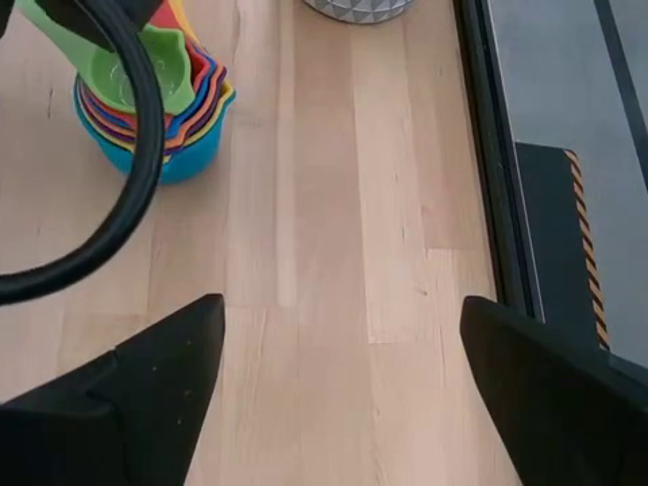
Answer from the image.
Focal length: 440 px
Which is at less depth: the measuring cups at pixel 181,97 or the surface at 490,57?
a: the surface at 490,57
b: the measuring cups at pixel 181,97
b
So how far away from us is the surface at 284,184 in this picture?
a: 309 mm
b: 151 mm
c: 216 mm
a
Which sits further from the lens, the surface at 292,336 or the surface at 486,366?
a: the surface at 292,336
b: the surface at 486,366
a
